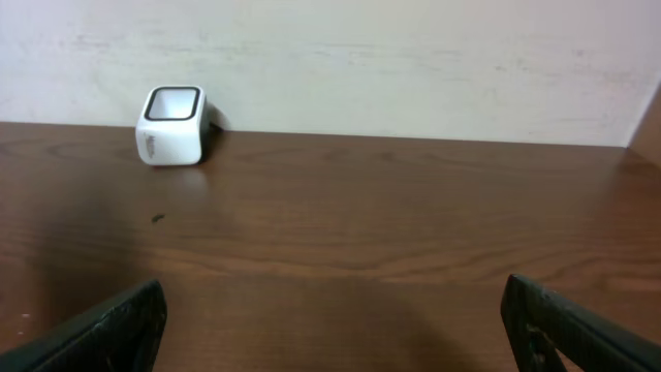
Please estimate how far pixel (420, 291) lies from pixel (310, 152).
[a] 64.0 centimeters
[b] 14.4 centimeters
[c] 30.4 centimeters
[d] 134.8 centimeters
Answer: c
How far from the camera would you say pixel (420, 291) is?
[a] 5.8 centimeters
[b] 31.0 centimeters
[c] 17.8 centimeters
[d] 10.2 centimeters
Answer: b
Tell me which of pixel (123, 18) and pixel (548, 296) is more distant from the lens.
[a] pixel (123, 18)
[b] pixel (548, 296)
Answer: a
